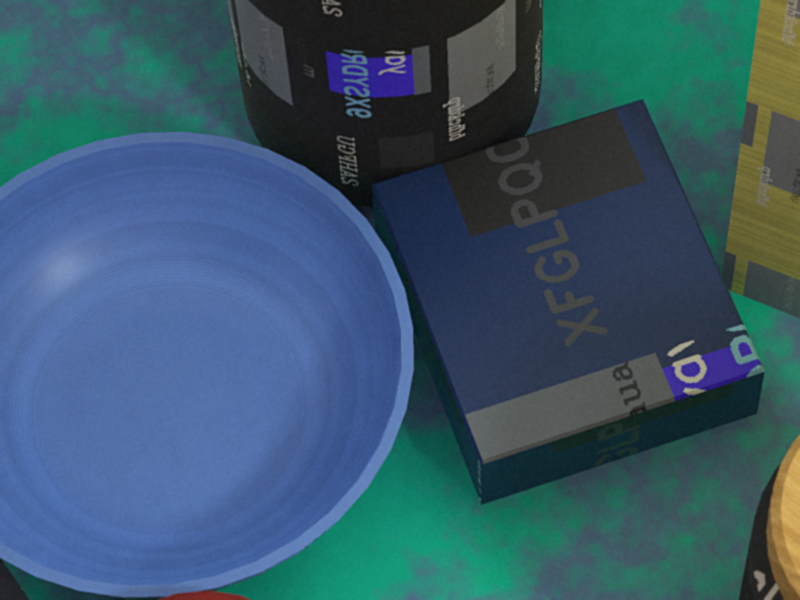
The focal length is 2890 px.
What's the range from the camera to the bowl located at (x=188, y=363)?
about 74.8 cm

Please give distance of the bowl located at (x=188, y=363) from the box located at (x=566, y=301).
about 10.0 cm

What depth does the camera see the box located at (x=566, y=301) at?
about 72.7 cm

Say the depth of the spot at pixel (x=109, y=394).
about 74.4 cm

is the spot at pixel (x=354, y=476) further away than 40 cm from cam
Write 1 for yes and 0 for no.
1

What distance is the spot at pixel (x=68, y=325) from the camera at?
about 75.3 cm

